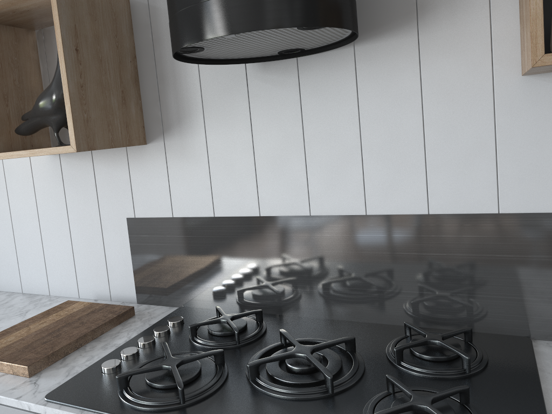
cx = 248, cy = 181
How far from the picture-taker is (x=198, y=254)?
1487mm

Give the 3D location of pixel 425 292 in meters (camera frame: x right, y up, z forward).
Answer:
(0.45, -0.28, 1.20)

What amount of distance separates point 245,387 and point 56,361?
0.54 meters

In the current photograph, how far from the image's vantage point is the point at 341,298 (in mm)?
1298

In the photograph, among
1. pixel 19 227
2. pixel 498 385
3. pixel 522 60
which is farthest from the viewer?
pixel 19 227

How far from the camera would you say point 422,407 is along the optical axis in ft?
2.69

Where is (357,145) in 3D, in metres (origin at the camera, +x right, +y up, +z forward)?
(0.28, 0.09, 1.22)

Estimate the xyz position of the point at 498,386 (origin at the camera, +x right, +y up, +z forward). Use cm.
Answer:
(49, -40, 92)

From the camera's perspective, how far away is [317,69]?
124cm

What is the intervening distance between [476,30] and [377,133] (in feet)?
1.03

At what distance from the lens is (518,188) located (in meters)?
1.08

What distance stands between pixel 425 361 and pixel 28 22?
1.52m

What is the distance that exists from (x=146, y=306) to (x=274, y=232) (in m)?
0.54

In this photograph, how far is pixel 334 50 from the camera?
3.99 ft

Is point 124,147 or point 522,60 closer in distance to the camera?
point 522,60

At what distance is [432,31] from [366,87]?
194 mm

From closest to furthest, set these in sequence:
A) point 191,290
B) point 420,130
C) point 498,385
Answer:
point 498,385 → point 420,130 → point 191,290

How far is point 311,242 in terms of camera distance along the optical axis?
4.31 feet

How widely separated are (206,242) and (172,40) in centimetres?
67

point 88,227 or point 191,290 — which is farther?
point 88,227

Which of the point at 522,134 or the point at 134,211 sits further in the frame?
the point at 134,211

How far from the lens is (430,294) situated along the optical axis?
1.19 metres

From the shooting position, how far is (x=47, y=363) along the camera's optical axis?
1.21 metres
